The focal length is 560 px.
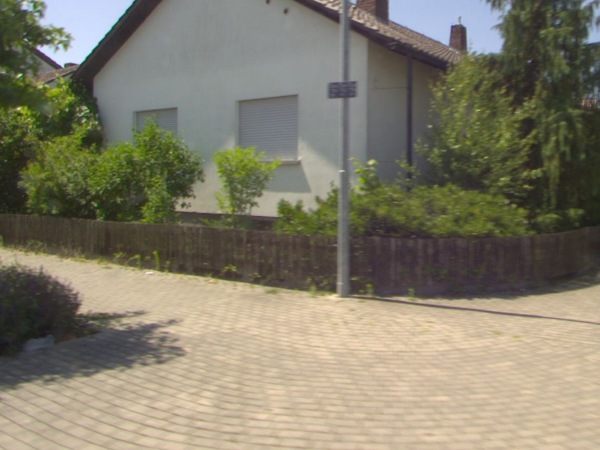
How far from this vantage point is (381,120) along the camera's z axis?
10.7 metres

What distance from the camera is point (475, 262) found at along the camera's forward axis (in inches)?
284

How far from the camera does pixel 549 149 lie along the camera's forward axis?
9115mm

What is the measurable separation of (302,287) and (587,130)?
230 inches

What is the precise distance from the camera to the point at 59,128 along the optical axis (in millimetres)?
16113

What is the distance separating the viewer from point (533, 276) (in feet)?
24.3

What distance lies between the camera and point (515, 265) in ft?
24.0

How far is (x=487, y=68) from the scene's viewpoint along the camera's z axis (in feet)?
28.7

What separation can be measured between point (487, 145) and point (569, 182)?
224 cm

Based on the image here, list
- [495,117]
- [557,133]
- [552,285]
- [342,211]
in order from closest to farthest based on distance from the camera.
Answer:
1. [552,285]
2. [342,211]
3. [557,133]
4. [495,117]

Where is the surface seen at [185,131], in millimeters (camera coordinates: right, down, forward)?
(-2718, -2195, 14092)

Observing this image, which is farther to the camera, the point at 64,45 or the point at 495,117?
the point at 495,117

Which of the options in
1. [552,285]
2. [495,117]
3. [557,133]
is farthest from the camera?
[495,117]

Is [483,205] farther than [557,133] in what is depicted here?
No

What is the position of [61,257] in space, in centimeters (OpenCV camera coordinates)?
(-450, 57, 1173)

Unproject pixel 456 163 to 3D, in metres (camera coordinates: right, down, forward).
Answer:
(2.55, -0.96, 8.83)

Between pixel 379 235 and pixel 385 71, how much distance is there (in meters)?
4.10

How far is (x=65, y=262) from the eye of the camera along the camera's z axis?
11.0m

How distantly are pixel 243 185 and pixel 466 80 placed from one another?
4378 mm

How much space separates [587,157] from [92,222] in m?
9.32

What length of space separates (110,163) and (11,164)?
584 cm

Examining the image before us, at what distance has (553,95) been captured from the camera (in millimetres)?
9675

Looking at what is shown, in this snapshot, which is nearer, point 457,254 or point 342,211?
point 457,254
